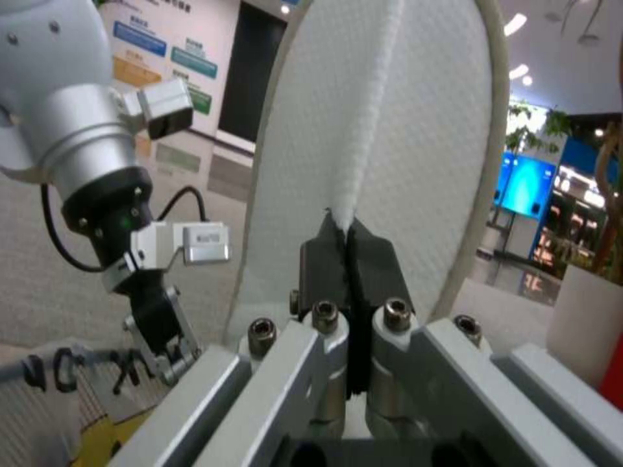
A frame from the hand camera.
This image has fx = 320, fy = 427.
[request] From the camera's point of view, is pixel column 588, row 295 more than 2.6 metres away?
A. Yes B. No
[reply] B.
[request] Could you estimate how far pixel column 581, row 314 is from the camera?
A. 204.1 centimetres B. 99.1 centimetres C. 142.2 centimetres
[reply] C.
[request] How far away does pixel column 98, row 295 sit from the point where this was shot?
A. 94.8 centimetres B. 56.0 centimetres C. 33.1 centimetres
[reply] A.
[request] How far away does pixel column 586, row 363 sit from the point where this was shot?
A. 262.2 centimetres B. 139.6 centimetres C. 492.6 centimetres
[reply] B.
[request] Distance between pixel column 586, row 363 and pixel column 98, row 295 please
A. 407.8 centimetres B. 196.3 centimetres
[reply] B.
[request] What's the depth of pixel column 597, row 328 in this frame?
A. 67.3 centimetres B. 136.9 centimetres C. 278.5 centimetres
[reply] B.
